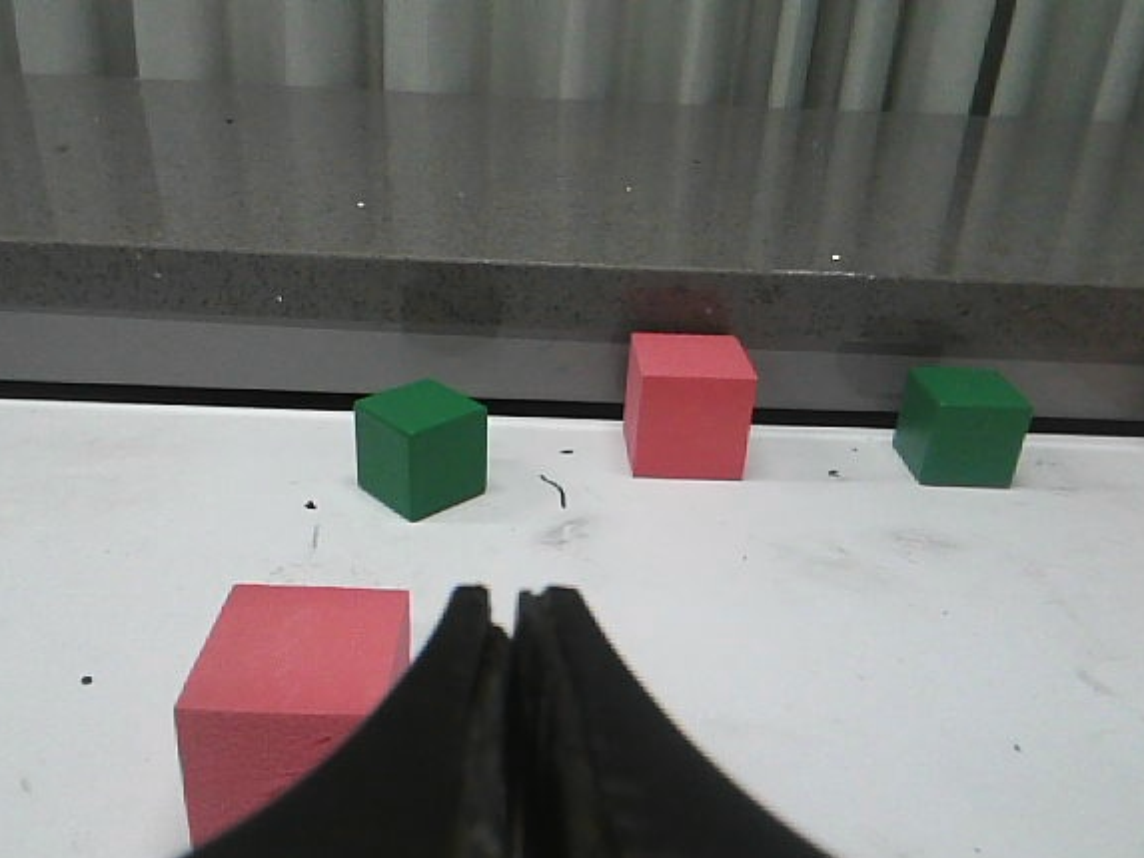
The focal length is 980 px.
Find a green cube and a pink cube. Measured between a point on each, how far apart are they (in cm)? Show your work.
Green cube: at (420, 429), depth ≈ 46.5 cm
Pink cube: at (691, 384), depth ≈ 50.6 cm
Gap across the image ≈ 13.8 cm
Depth gap = 50.6 - 46.5 = 4.1 cm
Distance = sqrt(gap across the image^2 + depth gap^2) = sqrt(13.8^2 + 4.1^2) = 14.4 cm
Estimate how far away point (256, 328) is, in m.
0.576
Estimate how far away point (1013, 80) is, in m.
1.139
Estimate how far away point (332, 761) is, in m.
0.076
